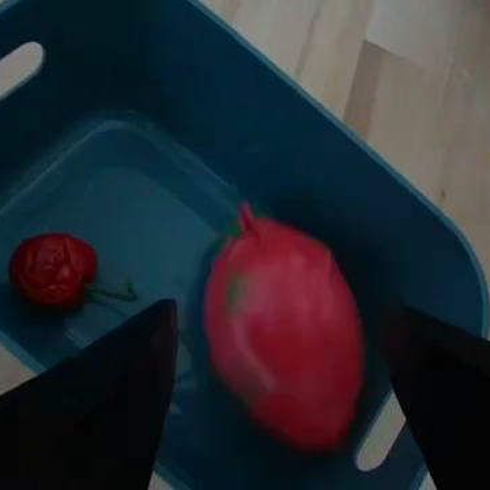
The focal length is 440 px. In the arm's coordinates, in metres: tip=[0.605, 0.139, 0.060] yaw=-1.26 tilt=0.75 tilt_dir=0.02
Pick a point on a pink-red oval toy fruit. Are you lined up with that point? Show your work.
Pink-red oval toy fruit: at (286, 331)
Spot straight below the gripper: (257, 338)
Gap right in the image ~ 0.008 m
Gap up in the image ~ 0.003 m
Image right, in the arm's axes = (cos(yaw), sin(yaw)) = (cos(-1.26), sin(-1.26)) = (0.306, -0.952)
Image up, in the arm's axes = (-sin(yaw), cos(yaw)) = (0.952, 0.306)
Move = gap right * image right + gap up * image up = 0.008 * (0.306, -0.952) + 0.003 * (0.952, 0.306) = (0.005, -0.007) m
Goal = tip + move = (0.605, 0.139) + (0.005, -0.007) = (0.610, 0.132) m
Distance to move = sqrt(0.005**2 + (-0.007)**2) = 0.009 m
Lined up (within 0.02 m)? 0.009 < 0.02, so yes
